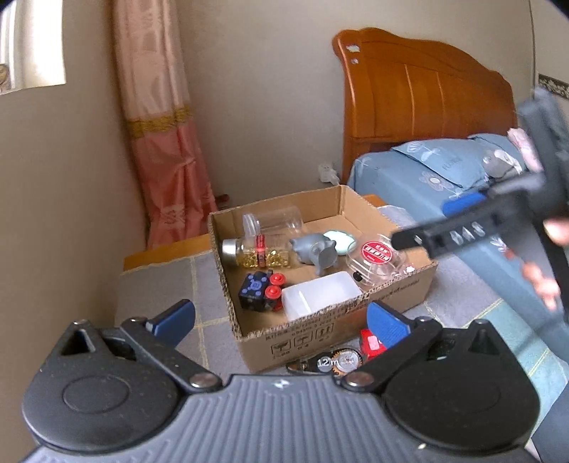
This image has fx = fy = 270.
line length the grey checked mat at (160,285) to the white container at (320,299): 25.1 centimetres
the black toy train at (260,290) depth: 30.8 centimetres
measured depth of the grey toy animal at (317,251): 33.8 centimetres
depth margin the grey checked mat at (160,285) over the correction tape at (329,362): 11.5 centimetres
